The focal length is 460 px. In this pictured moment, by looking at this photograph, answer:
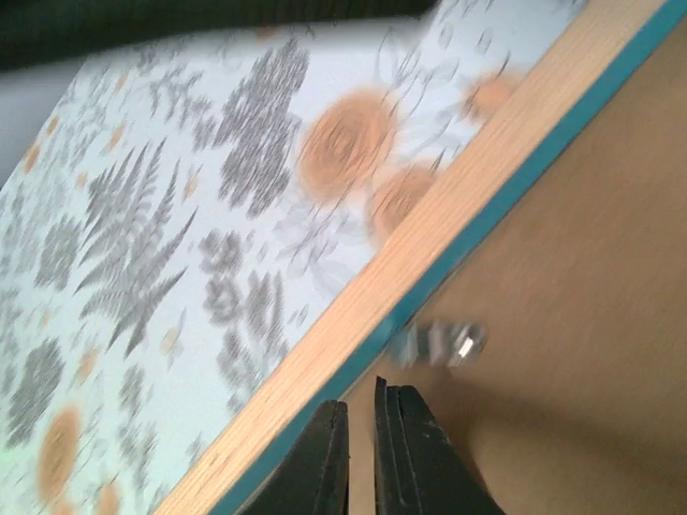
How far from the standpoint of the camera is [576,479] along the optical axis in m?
0.076

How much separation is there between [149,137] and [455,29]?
0.193 metres

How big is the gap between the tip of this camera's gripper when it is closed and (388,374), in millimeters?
14

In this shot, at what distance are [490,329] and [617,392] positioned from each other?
0.025 m

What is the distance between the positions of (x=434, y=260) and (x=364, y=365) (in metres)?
0.030

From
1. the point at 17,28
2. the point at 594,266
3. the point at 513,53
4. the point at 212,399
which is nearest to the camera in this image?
the point at 17,28

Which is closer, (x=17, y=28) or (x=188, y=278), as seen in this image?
(x=17, y=28)

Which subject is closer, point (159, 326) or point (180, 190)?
point (159, 326)

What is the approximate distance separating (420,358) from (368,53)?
0.116m

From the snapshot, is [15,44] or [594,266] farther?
[594,266]

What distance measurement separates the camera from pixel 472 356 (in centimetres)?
9.4

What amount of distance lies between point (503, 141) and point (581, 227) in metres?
0.023

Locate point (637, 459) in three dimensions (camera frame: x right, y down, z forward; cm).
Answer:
(4.7, 3.2, 7.1)

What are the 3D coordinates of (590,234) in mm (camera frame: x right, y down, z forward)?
(47, -4, 87)

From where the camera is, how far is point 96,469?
0.190 metres

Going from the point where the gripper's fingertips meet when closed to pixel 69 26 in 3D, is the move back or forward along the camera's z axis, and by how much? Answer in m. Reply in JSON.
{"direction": "back", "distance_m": 0.033}

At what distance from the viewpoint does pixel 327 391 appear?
0.345 feet

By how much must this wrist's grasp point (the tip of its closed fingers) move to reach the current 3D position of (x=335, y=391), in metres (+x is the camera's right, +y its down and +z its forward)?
(-0.006, -0.004, 0.011)

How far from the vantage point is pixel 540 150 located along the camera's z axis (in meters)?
0.091

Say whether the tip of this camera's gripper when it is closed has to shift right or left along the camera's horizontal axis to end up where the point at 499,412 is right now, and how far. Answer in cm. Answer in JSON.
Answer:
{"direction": "right", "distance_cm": 2.6}

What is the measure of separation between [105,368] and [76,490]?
51 millimetres

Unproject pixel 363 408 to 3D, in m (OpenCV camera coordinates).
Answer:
(0.004, 0.034, 0.103)

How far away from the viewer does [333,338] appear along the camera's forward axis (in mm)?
106

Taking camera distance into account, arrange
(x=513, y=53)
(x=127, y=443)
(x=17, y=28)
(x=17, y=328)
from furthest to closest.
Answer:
(x=17, y=328) → (x=127, y=443) → (x=513, y=53) → (x=17, y=28)

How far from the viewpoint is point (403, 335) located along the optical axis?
0.343 ft

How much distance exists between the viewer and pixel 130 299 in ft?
0.716

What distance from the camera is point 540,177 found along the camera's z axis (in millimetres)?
95
